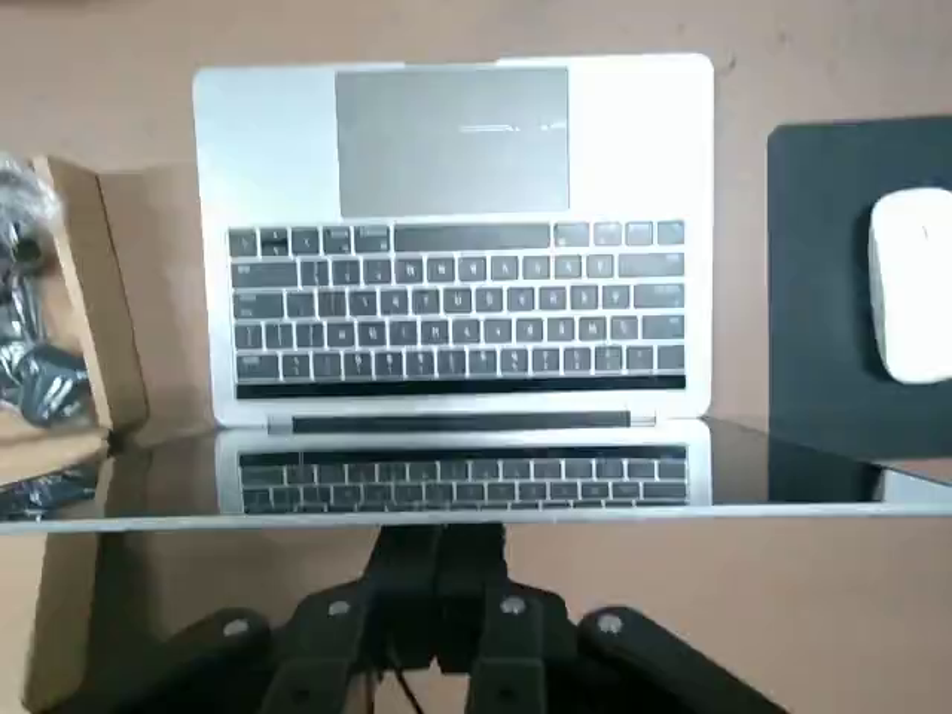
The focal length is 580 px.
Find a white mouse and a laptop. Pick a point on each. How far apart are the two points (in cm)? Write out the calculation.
White mouse: at (911, 223), depth: about 32.7 cm
Laptop: at (454, 249), depth: about 34.5 cm
Offset across the image: about 26.3 cm
Depth offset = 34.5 - 32.7 = 1.8 cm
Total distance = sqrt(offset across the image^2 + depth offset^2) = sqrt(26.3^2 + 1.8^2) = 26.4 cm
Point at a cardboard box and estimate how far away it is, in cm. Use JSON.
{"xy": [51, 568], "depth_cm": 28.0}
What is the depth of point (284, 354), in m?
0.352
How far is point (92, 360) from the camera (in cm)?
31.9
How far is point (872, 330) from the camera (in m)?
0.352
